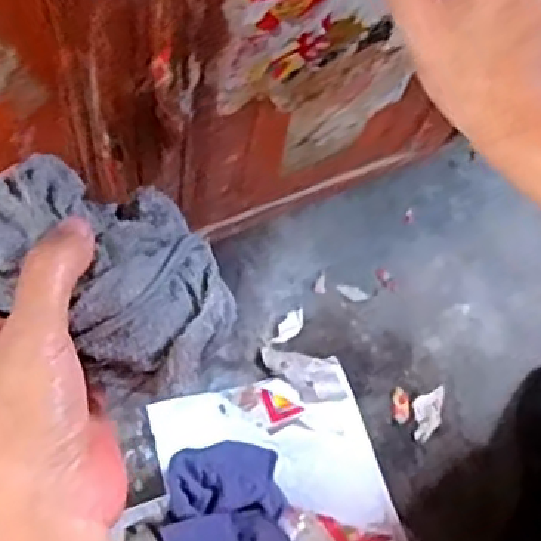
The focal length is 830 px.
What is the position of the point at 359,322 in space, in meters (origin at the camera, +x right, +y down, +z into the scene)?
(0.097, 0.057, 0.917)

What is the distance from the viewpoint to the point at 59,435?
300 mm

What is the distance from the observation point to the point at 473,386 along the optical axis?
90.0 cm

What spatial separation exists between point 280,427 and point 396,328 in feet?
0.56

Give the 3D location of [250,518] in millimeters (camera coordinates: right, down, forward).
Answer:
(-19, 233, 799)

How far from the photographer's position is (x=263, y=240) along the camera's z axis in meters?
0.94

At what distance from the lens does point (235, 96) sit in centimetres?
50.6

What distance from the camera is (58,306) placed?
309mm

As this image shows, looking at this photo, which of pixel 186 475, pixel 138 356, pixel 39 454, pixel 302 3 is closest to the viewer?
pixel 39 454

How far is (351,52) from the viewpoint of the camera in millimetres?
516

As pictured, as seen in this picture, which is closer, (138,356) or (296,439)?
(138,356)

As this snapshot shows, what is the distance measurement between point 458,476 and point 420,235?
0.26 metres

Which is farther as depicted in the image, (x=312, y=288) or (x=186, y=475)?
(x=312, y=288)

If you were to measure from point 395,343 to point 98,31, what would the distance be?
61.2 centimetres

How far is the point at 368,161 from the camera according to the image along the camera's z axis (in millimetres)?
710

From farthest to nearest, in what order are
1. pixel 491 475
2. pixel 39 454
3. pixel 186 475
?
pixel 491 475 → pixel 186 475 → pixel 39 454

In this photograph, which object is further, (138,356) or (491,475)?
(491,475)

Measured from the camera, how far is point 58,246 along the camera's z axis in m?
0.32

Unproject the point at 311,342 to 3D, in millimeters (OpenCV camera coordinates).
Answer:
(43, 77, 905)

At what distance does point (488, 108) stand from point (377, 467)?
568mm

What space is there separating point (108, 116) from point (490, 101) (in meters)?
0.20

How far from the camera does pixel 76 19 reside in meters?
0.36

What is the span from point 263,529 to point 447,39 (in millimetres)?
569
